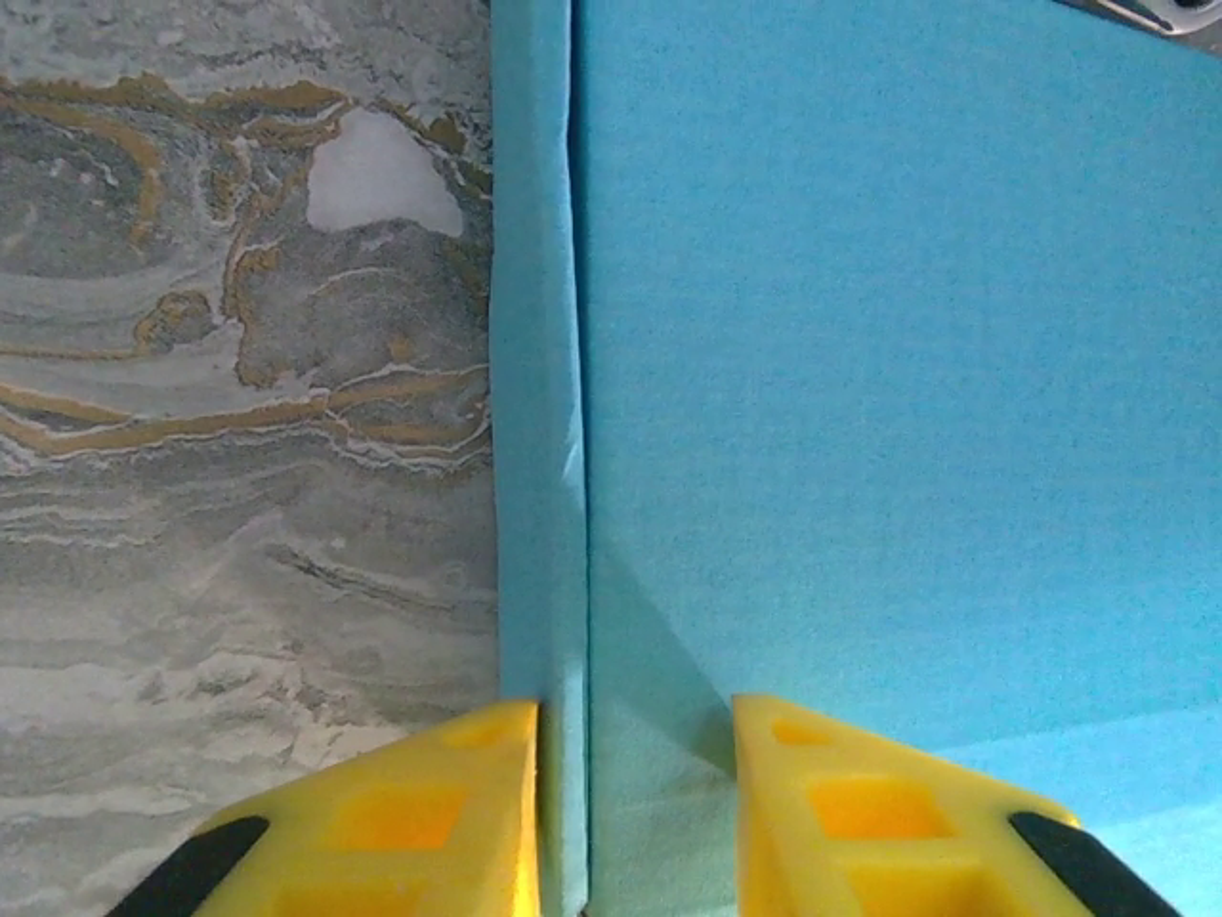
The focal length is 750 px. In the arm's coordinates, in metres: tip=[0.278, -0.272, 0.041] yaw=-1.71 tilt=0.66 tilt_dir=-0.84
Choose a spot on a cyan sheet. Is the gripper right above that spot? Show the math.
Cyan sheet: pixel (898, 253)
Spot straight below the gripper: (603, 723)
Offset right in the image ≈ 0.063 m
Offset up in the image ≈ 0.075 m
Image right, in the arm's axes = (cos(yaw), sin(yaw)) = (cos(-1.71), sin(-1.71)) = (-0.139, -0.990)
Image up, in the arm's axes = (-sin(yaw), cos(yaw)) = (0.990, -0.139)
Move = offset right × image right + offset up × image up = 0.063 × (-0.139, -0.990) + 0.075 × (0.990, -0.139) = (0.065, -0.073) m
Goal = tip + move = (0.278, -0.272) + (0.065, -0.073) = (0.343, -0.345) m
Length of the move = √(0.065² + (-0.073)²) = 0.098 m
Lined up (within 0.02 m)? 0.098 ≥ 0.02, so no
